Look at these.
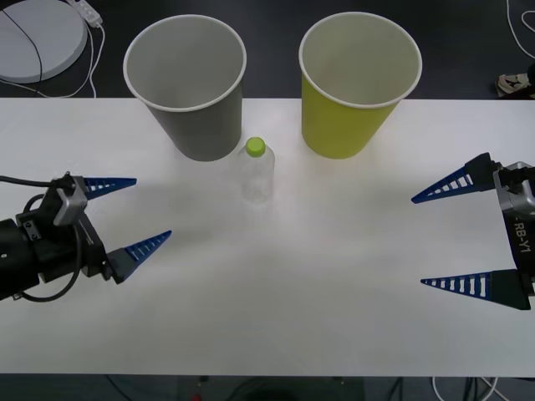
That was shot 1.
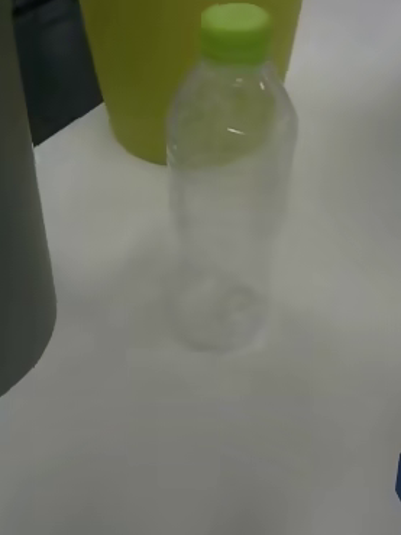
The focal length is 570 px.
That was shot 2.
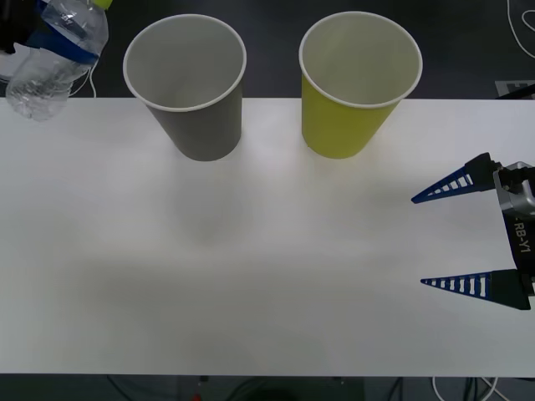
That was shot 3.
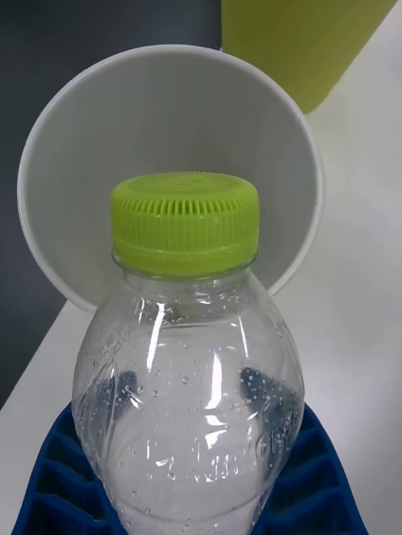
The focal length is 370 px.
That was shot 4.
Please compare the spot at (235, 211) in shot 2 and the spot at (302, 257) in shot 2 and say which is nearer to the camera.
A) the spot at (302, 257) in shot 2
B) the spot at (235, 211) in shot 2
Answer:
B
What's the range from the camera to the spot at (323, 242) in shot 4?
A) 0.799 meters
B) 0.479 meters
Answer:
B
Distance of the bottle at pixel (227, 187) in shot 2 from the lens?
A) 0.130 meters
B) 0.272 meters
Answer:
B
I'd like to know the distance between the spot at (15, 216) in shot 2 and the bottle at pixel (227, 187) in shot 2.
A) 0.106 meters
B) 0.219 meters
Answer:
A
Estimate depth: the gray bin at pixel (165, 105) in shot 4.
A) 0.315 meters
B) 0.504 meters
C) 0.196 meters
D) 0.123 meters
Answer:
A
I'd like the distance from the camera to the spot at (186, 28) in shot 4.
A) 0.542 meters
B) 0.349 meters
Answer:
A
